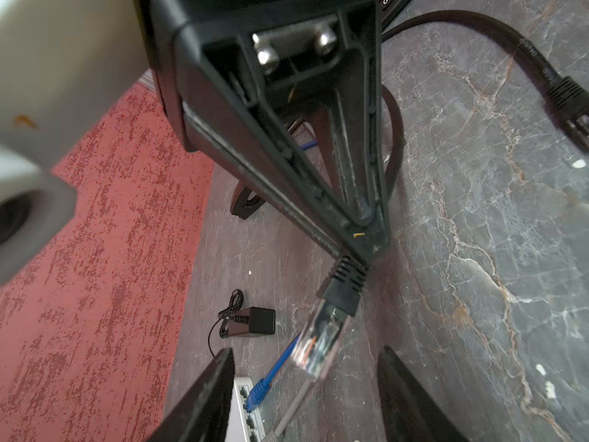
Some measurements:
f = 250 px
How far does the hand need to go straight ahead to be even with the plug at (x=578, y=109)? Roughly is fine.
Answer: 3 in
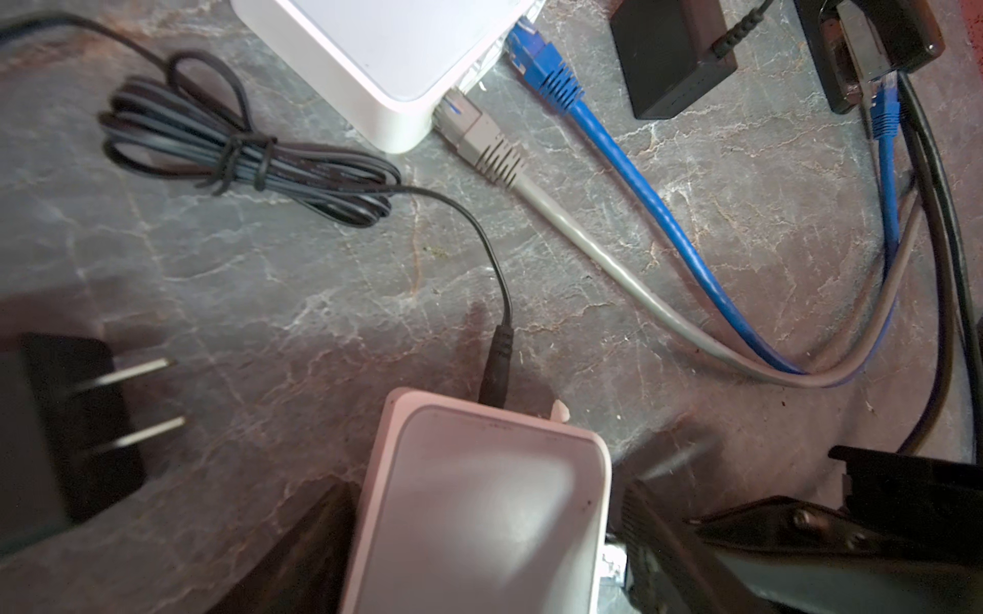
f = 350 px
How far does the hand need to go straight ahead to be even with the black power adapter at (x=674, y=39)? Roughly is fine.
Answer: 4 in
